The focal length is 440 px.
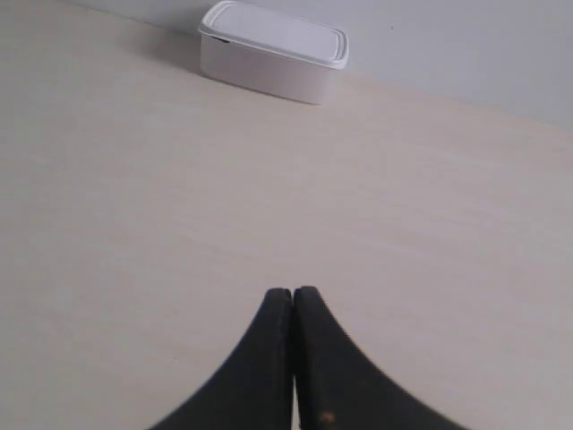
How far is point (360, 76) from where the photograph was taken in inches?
26.27

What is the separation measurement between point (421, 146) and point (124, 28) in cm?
43.5

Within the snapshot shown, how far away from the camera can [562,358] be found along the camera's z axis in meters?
0.336

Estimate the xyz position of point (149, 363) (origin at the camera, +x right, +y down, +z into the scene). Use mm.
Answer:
(-81, 99, 267)

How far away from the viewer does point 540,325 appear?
1.170 ft

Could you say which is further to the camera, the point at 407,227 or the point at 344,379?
the point at 407,227

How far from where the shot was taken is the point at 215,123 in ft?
1.596

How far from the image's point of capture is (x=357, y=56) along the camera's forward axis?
0.648 meters

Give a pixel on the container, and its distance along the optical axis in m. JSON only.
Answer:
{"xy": [270, 50], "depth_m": 0.524}

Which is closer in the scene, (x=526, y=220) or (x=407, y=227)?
(x=407, y=227)

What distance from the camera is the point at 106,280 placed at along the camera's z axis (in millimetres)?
305

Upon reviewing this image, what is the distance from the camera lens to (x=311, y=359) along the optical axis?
82mm

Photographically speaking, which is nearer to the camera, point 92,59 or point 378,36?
point 92,59

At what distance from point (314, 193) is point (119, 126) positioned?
206 millimetres

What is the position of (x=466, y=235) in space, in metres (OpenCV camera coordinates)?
(0.174, 0.035, 0.426)

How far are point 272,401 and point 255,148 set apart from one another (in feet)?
1.340

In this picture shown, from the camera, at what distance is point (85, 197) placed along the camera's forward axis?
0.360m

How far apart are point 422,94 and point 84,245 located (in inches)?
20.71
